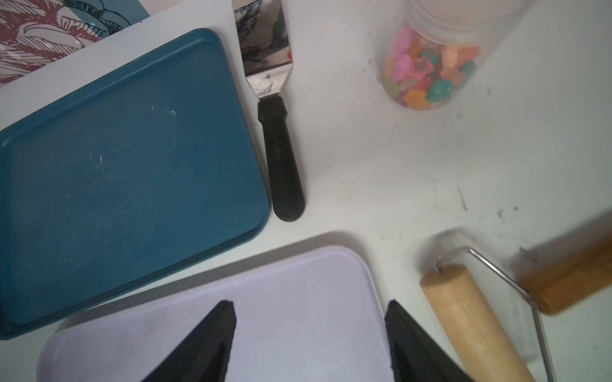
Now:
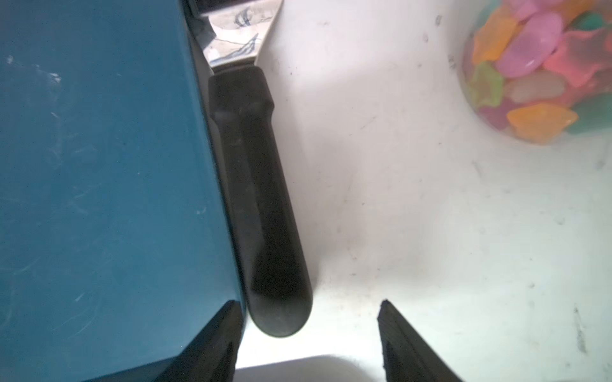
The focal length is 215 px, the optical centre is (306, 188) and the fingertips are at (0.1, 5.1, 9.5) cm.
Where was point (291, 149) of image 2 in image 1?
[297, 132]
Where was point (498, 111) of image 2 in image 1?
[400, 97]
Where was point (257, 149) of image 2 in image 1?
[280, 130]
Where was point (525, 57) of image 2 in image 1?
[399, 72]
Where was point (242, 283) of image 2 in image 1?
[267, 194]
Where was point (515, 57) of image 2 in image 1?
[396, 73]
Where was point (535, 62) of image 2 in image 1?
[403, 74]
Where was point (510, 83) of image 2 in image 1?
[399, 84]
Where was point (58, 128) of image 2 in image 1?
[175, 135]
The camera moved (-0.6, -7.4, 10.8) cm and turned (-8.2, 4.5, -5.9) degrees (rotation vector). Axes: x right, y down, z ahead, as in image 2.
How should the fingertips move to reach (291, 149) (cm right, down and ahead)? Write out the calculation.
In image 1: (297, 132)
Lens distortion: small, but non-square pixels can throw off triangulation
Depth ≈ 12.2 cm
Right of the camera = (x - centre x) * depth / focal length = (291 - 306) * 12.2 / 215 = -0.9 cm
Down from the camera = (y - centre y) * depth / focal length = (149 - 188) * 12.2 / 215 = -2.2 cm
From the fingertips = (right, down, depth) - fingertips = (-0.9, -2.2, 12.2) - (0.1, 5.1, 9.5) = (-1.0, -7.3, 2.7) cm
If I closed now, would that point be between the fingertips? no
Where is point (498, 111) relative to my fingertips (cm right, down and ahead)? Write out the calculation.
In image 1: (400, 97)
Lens distortion: small
Without the rotation = (400, 97) rotated by (8.2, -4.5, 5.9) degrees = (397, 72)
Shift in x = 397 - 498 = -101 px
Pixels from centre = 397 - 306 = 91 px
Depth = (focal length * move right - pixels from centre * move ahead) / shift = (215 * (-0.6) - 91 * 10.8) / (-101) = (-129 - 982.8) / (-101) = -1111.8 / (-101) = 11.0 cm
Right of the camera ≈ 9.8 cm
Down from the camera ≈ -3.7 cm
From the fingertips = (right, down, depth) - fingertips = (9.8, -3.7, 11.0) - (0.1, 5.1, 9.5) = (9.7, -8.8, 1.5) cm
If I closed now, would that point be between the fingertips? no
